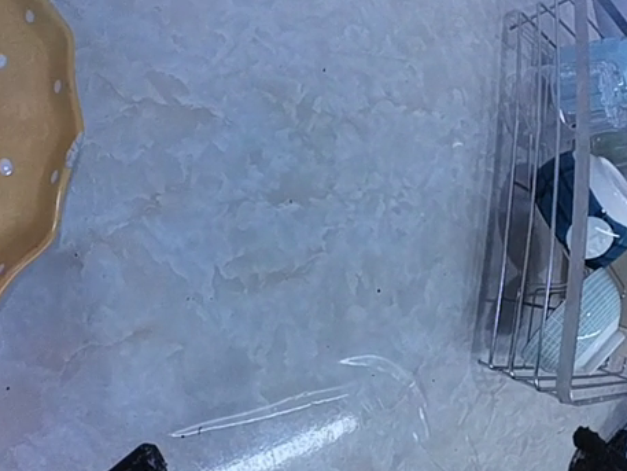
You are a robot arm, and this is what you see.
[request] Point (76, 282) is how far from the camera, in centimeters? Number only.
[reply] 24.5
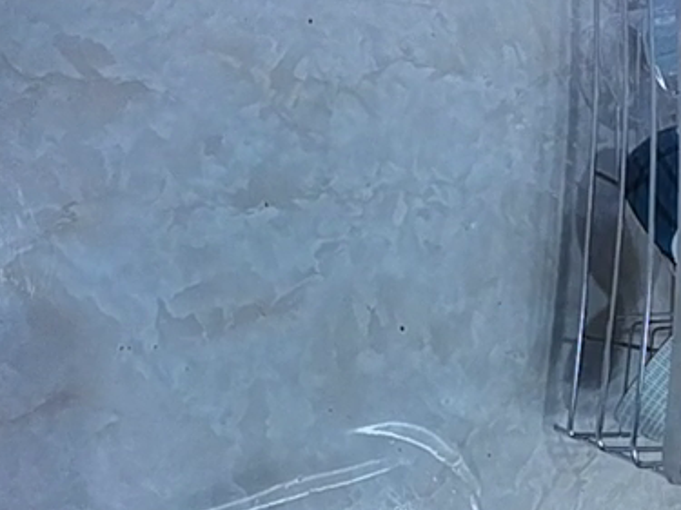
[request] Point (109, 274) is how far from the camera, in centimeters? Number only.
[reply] 25.8
